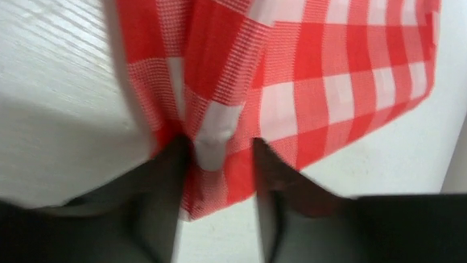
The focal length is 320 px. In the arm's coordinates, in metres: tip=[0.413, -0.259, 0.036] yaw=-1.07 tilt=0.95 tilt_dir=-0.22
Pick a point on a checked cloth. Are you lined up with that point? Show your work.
Checked cloth: at (339, 32)
Going straight down, the gripper lands at: (224, 143)
Gap right in the image ≈ 0.102 m
Gap up in the image ≈ 0.050 m
Image right, in the arm's axes = (cos(yaw), sin(yaw)) = (cos(-1.07), sin(-1.07)) = (0.480, -0.877)
Image up, in the arm's axes = (-sin(yaw), cos(yaw)) = (0.877, 0.480)
Move = gap right * image right + gap up * image up = 0.102 * (0.480, -0.877) + 0.050 * (0.877, 0.480) = (0.093, -0.065) m
Target = tip + move = (0.413, -0.259) + (0.093, -0.065) = (0.506, -0.324) m
Distance to move = sqrt(0.093^2 + (-0.065)^2) = 0.113 m
Lined up (within 0.02 m)? 0.113 >= 0.02, so no
